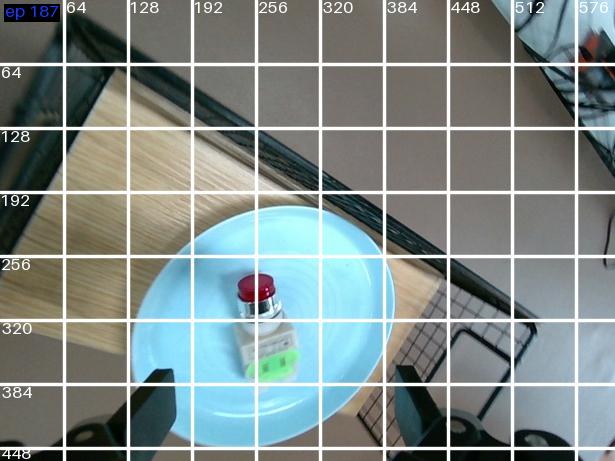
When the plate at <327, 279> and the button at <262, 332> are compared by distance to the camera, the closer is the button.
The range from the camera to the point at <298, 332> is 282 millimetres.
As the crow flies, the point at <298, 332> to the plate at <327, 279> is 46 millimetres.
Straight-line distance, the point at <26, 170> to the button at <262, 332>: 153 millimetres.
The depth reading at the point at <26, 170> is 134 millimetres.
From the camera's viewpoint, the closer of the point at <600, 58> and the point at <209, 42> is the point at <209, 42>.
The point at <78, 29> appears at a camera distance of 113 millimetres.
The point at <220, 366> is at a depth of 263 millimetres.
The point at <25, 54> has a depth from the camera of 298 millimetres.
